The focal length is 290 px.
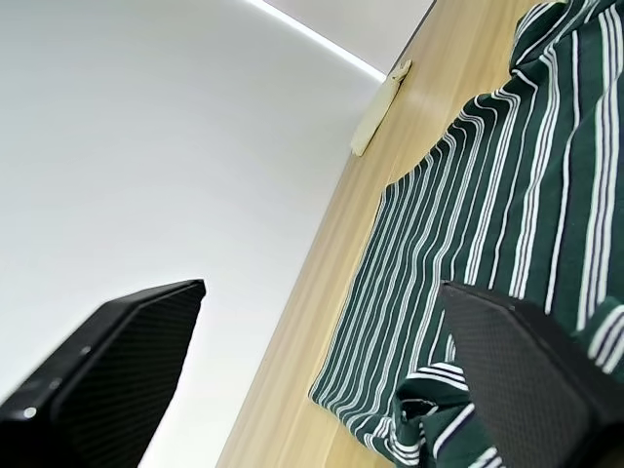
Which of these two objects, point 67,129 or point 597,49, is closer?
point 597,49

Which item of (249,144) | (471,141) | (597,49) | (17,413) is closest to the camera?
(17,413)

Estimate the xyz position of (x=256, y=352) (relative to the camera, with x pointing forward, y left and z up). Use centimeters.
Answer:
(66.4, 13.4, -22.4)

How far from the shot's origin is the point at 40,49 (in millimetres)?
630

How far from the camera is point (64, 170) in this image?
599 mm

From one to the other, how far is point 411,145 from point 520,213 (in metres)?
0.31

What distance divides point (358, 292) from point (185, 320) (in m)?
0.32

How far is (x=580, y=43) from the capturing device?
0.602 feet

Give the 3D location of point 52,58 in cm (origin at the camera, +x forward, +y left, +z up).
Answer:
(63.2, 57.8, 42.7)

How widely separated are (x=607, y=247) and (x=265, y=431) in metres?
0.50

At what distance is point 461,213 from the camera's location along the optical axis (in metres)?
0.25

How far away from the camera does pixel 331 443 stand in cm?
29.8

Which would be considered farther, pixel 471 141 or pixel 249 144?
pixel 249 144

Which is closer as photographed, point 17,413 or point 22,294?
point 17,413

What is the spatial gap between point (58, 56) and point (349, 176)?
0.70 m

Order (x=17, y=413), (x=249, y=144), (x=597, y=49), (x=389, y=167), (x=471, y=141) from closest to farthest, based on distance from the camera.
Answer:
(x=17, y=413)
(x=597, y=49)
(x=471, y=141)
(x=389, y=167)
(x=249, y=144)

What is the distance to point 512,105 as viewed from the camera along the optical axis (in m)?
0.24

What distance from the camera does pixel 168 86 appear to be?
694 millimetres

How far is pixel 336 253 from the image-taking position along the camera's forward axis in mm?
548

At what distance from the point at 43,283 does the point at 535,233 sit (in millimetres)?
753

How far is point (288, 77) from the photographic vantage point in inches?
31.40

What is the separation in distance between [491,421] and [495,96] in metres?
0.27

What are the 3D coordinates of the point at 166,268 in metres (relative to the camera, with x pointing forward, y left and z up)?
(0.625, 0.318, -0.033)
